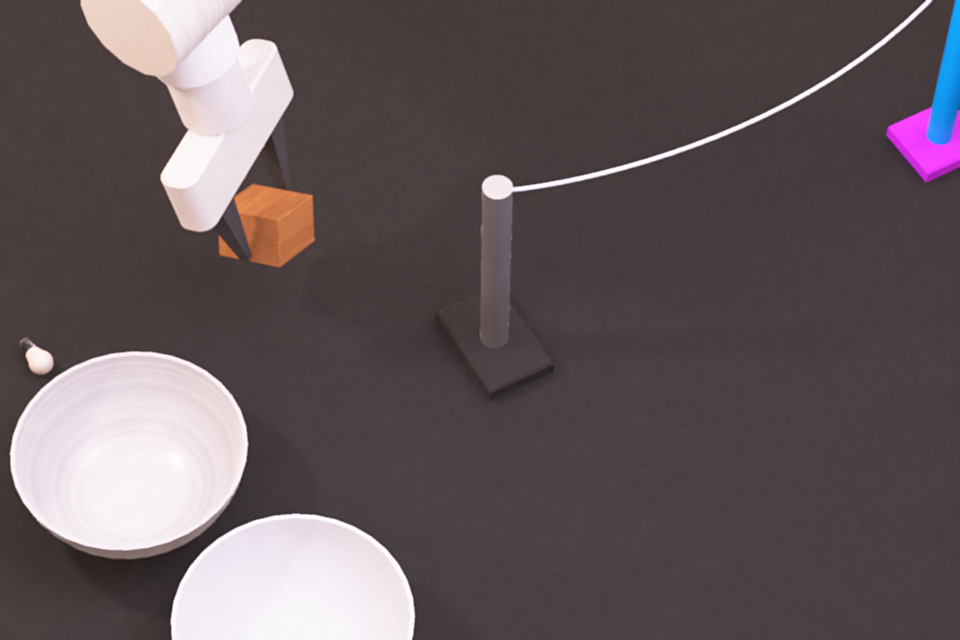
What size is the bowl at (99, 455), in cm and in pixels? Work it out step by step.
True size ≈ 18.0 cm
Endpoints: (11, 455), (245, 455)
Size in pixels = 245 - 11 = 234 px
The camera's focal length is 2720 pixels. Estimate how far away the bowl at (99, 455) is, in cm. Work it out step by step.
Depth = focal length * true size / size in pixels = 2720 * 18.0 / 234 = 209.2 cm
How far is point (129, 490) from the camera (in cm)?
215.0
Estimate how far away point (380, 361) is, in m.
2.229
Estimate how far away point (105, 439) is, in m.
2.170
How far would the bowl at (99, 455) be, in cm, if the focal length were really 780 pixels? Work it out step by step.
Depth = focal length * true size / size in pixels = 780 * 18.0 / 234 = 60.0 cm
